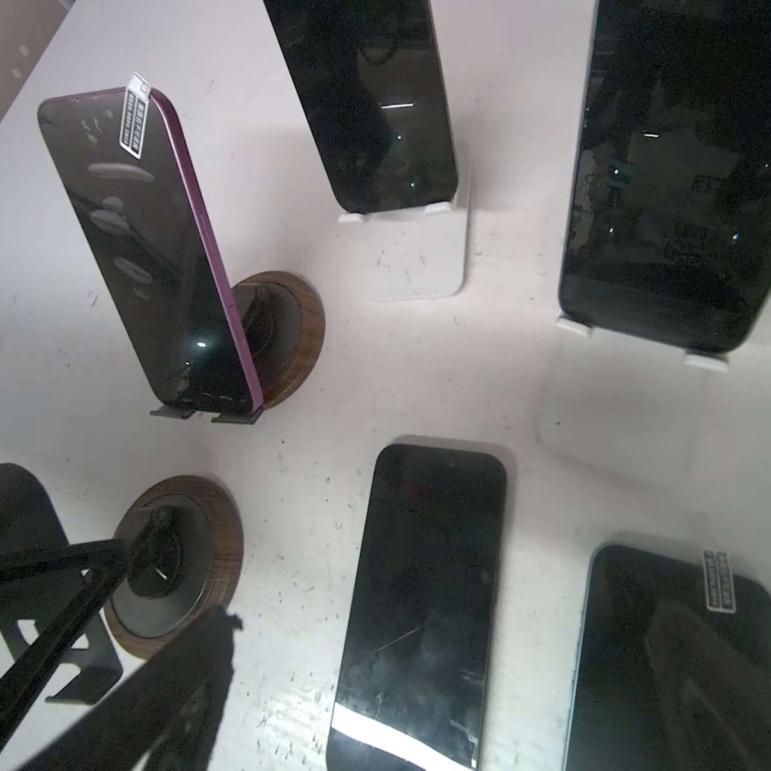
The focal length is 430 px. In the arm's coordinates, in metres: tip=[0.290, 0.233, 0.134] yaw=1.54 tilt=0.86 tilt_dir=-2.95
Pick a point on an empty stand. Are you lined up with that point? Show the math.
Empty stand: at (173, 553)
Spot straight below the gripper: (512, 593)
Error right in the image ≈ -0.190 m
Error up in the image ≈ 0.015 m
Image right, in the arm's axes = (cos(yaw), sin(yaw)) = (cos(1.54), sin(1.54)) = (0.031, 1.000)
Image up, in the arm's axes = (-sin(yaw), cos(yaw)) = (-1.000, 0.031)
Move = error right × image right + error up × image up = -0.190 × (0.031, 1.000) + 0.015 × (-1.000, 0.031) = (-0.021, -0.190) m
New position = tip + move = (0.290, 0.233) + (-0.021, -0.190) = (0.269, 0.043) m
Length of the move = √((-0.021)² + (-0.190)²) = 0.191 m
Lined up (within 0.02 m)? 0.191 ≥ 0.02, so no
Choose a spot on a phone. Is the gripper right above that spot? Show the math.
Phone: at (146, 254)
Spot straight below the gripper: (512, 593)
Error right in the image ≈ -0.157 m
Error up in the image ≈ 0.140 m
Image right, in the arm's axes = (cos(yaw), sin(yaw)) = (cos(1.54), sin(1.54)) = (0.031, 1.000)
Image up, in the arm's axes = (-sin(yaw), cos(yaw)) = (-1.000, 0.031)
Move = error right × image right + error up × image up = -0.157 × (0.031, 1.000) + 0.140 × (-1.000, 0.031) = (-0.145, -0.153) m
New position = tip + move = (0.290, 0.233) + (-0.145, -0.153) = (0.145, 0.080) m
Length of the move = √((-0.145)² + (-0.153)²) = 0.211 m
Lined up (within 0.02 m)? 0.211 ≥ 0.02, so no
